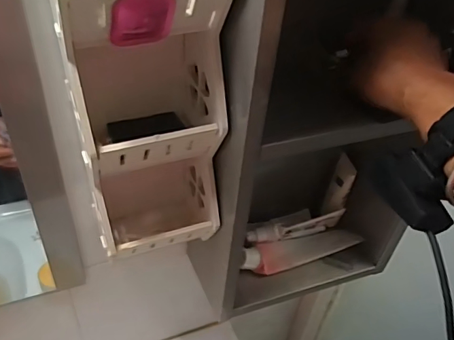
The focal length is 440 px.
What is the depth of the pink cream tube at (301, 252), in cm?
60.1
